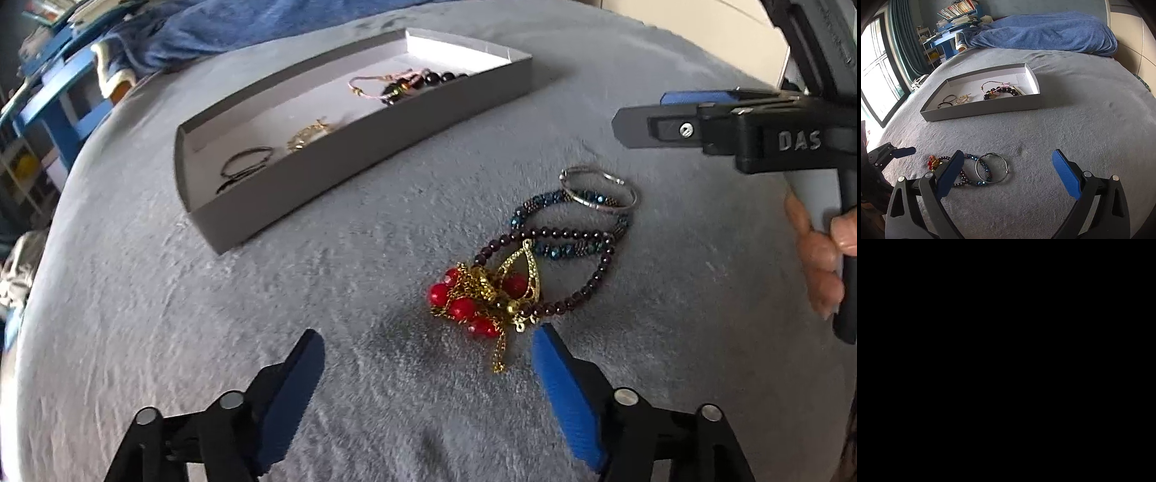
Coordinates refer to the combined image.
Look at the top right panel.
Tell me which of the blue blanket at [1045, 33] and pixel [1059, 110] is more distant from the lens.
the blue blanket at [1045, 33]
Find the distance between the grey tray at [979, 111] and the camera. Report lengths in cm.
22.8 cm
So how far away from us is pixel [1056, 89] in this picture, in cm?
26.4 cm
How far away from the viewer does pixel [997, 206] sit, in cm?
11.3 cm
